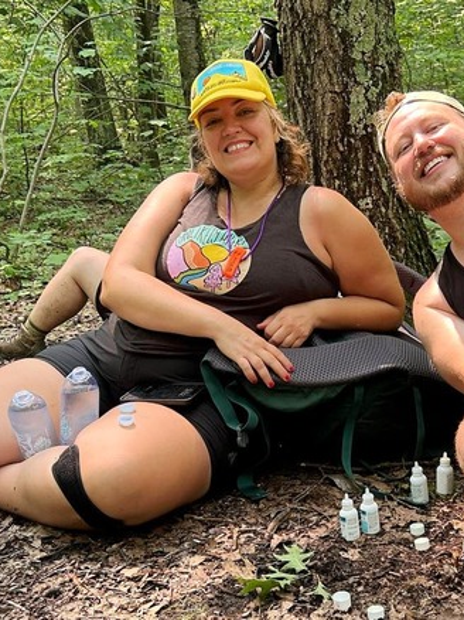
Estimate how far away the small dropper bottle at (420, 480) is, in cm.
253.3
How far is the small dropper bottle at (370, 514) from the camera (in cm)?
238.5
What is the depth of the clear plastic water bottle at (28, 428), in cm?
271.3
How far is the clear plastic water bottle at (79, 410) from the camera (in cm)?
286.5
